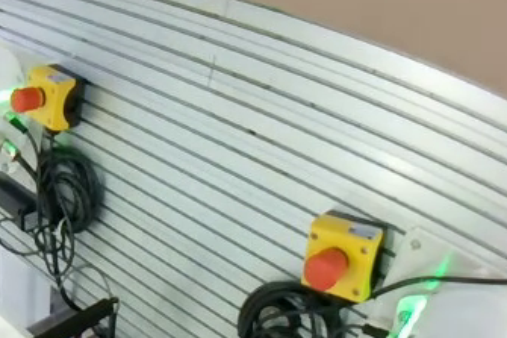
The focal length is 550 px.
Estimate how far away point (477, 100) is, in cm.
49.0
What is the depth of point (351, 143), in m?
0.59
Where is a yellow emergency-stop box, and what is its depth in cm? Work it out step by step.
Position in the image: (344, 249)
Endpoints: (307, 247), (375, 264)
Span in the image = √((375 − 307)² + (264 − 247)²) = 70 px
Real span ≈ 7.6 cm
Distance from the camera = focal length × real span / span in the image = 550 × 7.6 / 70 = 59.7 cm
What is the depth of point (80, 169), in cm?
84.7
